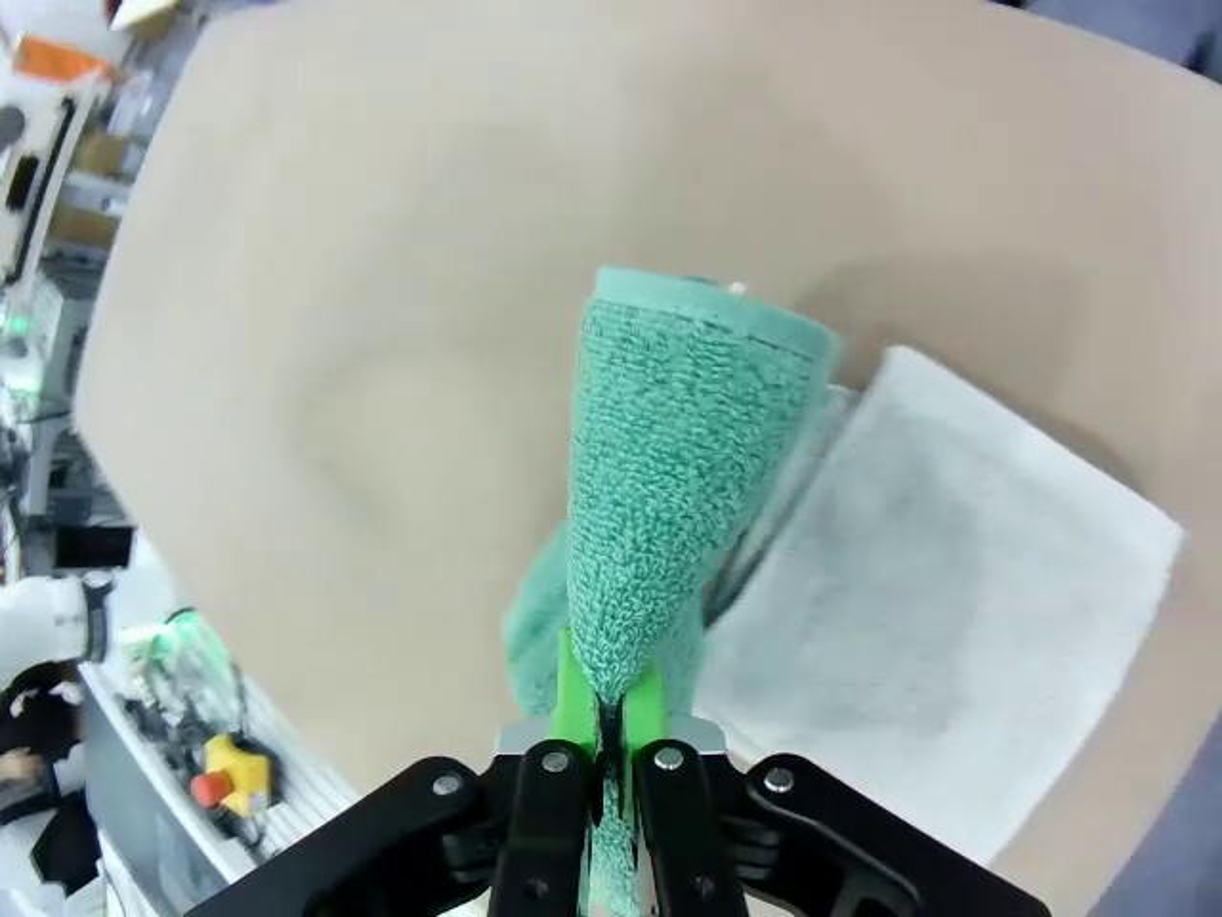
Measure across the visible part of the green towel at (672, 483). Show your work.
Real size ~ 7.8 cm
Endpoints: (617, 699), (722, 290)
Size in the image = sqrt((722 - 617)**2 + (699 - 290)**2) = 422 px
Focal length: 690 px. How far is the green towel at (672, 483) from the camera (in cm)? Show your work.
Distance = focal length * real size / size in the image = 690 * 7.8 / 422 = 12.8 cm
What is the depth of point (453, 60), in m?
0.43
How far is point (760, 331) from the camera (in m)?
0.12
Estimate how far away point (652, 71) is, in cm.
35.2
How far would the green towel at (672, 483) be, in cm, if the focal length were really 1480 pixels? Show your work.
Distance = focal length * real size / size in the image = 1480 * 7.8 / 422 = 27.4 cm
